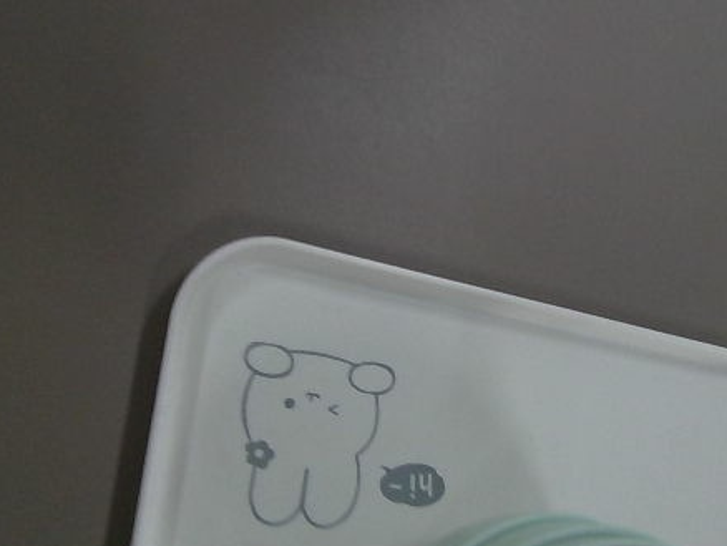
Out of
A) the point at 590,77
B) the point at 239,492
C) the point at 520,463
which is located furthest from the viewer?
the point at 590,77

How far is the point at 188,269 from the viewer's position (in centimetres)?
27.1

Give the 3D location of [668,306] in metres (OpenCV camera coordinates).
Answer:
(0.143, 0.016, 0.358)

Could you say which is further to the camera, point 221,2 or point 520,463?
point 520,463

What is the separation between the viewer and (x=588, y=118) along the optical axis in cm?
34.7

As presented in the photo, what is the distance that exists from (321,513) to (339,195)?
119 millimetres

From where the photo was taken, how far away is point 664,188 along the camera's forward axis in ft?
1.190

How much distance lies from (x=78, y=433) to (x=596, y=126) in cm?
25.1

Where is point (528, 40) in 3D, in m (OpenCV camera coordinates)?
(0.072, -0.101, 0.337)

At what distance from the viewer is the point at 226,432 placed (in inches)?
10.57

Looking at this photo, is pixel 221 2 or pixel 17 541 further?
pixel 221 2

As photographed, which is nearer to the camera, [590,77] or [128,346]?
[128,346]

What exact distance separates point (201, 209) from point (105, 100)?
4.8 cm

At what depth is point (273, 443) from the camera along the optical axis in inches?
10.82

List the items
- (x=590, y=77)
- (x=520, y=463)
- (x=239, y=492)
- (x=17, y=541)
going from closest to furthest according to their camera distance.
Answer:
(x=17, y=541), (x=239, y=492), (x=520, y=463), (x=590, y=77)

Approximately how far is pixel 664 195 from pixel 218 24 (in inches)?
8.52

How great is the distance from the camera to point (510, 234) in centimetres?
32.5

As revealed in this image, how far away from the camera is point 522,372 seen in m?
0.320

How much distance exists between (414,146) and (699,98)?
162mm

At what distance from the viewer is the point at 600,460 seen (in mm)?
333

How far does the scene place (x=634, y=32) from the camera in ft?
1.190

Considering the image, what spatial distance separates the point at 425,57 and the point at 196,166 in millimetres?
106

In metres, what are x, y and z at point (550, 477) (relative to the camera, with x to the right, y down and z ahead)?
(0.079, 0.087, 0.322)
